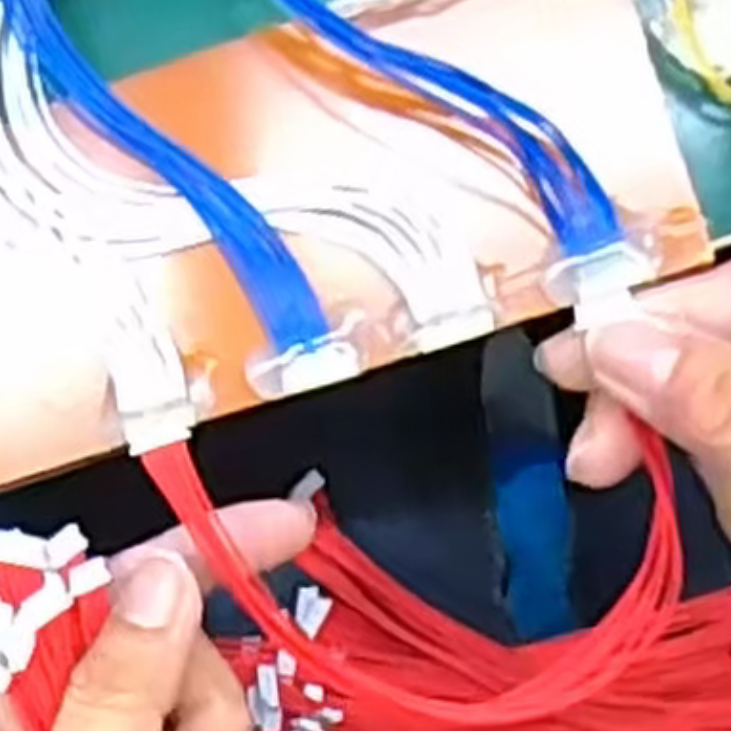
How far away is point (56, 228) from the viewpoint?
0.292m

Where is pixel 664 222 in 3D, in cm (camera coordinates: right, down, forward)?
(5.9, -2.8, 29.2)

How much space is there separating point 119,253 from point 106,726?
96 mm

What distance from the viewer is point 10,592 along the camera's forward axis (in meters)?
0.274

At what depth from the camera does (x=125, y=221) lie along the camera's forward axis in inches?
11.53

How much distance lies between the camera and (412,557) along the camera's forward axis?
45.9 centimetres

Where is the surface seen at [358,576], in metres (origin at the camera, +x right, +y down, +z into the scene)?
(-0.002, 0.063, 0.422)

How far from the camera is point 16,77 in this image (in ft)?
0.964

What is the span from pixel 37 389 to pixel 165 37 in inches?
3.12

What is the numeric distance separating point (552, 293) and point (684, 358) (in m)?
0.030

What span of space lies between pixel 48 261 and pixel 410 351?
7.7 cm

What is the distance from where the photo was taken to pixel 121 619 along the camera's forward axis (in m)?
0.283

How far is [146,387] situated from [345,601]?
152mm

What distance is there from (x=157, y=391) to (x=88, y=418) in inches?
0.64

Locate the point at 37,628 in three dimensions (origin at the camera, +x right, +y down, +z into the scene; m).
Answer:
(-0.064, 0.051, 0.269)

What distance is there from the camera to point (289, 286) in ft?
0.954

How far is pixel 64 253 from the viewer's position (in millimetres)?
292

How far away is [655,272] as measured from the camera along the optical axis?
0.291m
